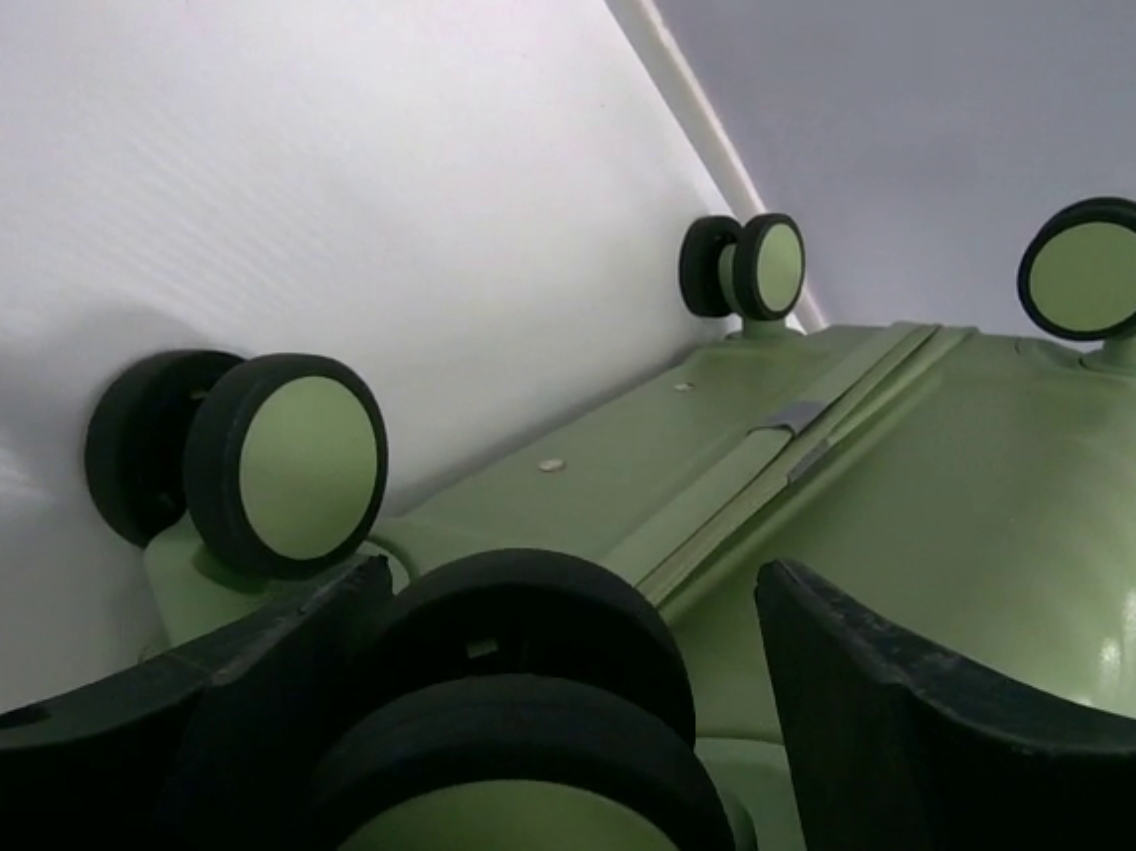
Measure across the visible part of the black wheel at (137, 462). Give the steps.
True span ≈ 4.8 cm
Edge pixels: (112, 529), (180, 350)
Span in the image = √((180 - 112)² + (529 - 350)²) = 191 px
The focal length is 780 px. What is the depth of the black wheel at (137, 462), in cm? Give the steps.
Distance from the camera = focal length · true span / span in the image = 780 · 4.8 / 191 = 19.6 cm
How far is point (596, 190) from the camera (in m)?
0.346
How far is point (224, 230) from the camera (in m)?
0.207
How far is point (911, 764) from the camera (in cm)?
7.6
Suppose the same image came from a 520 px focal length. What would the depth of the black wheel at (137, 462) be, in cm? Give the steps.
Distance from the camera = focal length · true span / span in the image = 520 · 4.8 / 191 = 13.1 cm
